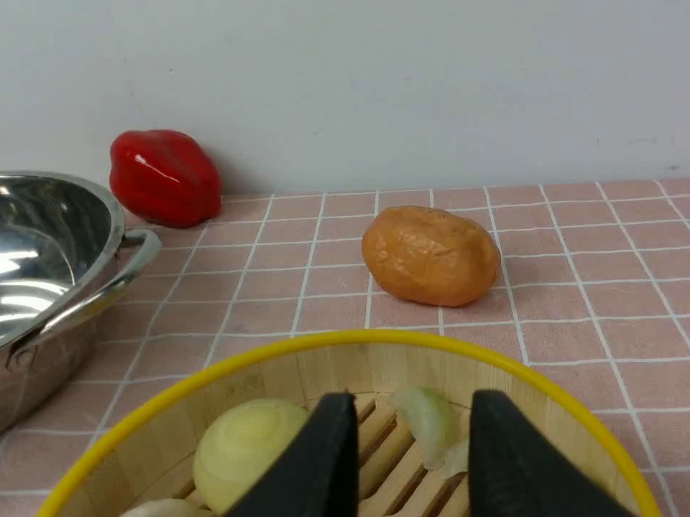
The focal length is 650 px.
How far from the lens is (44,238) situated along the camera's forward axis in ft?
1.468

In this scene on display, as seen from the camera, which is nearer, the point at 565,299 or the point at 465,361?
the point at 465,361

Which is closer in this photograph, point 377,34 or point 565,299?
point 565,299

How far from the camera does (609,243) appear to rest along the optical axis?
17.59 inches

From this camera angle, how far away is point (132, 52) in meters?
0.515

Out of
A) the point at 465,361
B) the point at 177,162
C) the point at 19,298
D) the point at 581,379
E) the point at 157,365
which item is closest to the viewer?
the point at 465,361

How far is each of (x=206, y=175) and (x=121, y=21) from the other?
0.128 meters

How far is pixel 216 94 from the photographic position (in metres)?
0.530

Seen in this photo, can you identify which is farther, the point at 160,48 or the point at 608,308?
the point at 160,48

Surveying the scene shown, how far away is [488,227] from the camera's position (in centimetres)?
48.4

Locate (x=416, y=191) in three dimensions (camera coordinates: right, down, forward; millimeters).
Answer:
(61, -57, 552)

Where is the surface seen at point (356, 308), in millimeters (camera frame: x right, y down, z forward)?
(8, 32, 414)

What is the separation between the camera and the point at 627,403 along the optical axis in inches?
12.63

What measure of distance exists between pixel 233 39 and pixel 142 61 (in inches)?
3.01

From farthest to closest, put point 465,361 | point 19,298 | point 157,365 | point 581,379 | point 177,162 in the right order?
point 177,162, point 19,298, point 157,365, point 581,379, point 465,361

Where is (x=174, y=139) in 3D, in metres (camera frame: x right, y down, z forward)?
(-0.134, -0.094, 0.522)

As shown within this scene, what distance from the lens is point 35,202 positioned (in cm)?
44.1

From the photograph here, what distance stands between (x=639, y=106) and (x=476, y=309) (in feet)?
0.769

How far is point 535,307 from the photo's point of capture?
395 millimetres

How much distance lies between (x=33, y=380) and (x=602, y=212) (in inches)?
15.36

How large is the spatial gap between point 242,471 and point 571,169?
404mm

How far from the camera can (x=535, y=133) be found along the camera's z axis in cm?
52.4

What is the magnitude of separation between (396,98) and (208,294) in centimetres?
21.4
